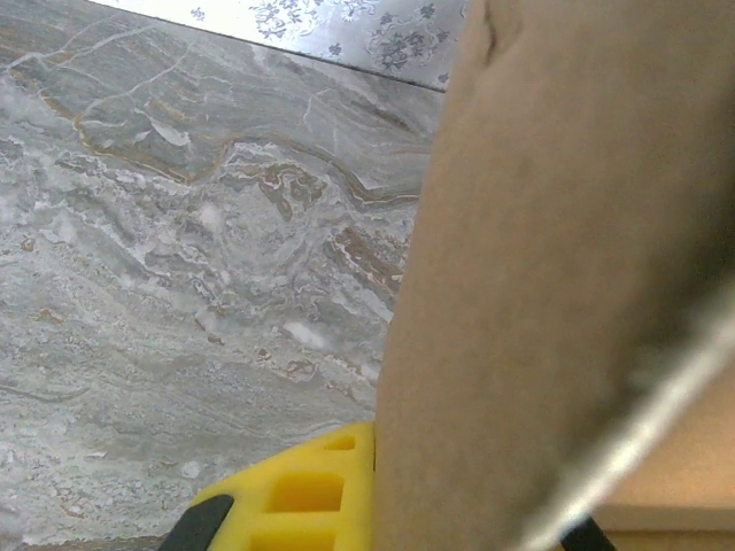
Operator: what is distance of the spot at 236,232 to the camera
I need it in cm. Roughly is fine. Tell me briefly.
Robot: 33 centimeters, roughly.
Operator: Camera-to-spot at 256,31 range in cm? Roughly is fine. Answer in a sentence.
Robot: The spot at 256,31 sits about 38 centimeters away.
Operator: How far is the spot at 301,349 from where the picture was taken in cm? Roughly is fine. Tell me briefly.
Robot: 33 centimeters, roughly.
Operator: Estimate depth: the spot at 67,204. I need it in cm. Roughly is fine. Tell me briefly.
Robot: Maybe 29 centimeters.
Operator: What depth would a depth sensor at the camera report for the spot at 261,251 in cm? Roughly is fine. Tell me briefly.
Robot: Roughly 34 centimeters from the viewpoint.
